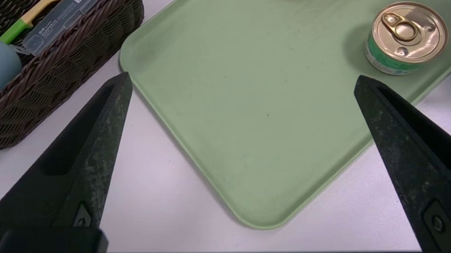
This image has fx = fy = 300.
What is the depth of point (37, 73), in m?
0.262
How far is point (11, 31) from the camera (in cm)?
37.6
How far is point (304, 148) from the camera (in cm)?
29.5
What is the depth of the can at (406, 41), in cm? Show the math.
Real size ≈ 6.4 cm
Endpoints: (383, 9), (422, 63)
Size in the image = sqrt((422 - 383)^2 + (63 - 9)^2) = 67 px
Distance = focal length * real size / size in the image = 300 * 6.4 / 67 = 28.7 cm
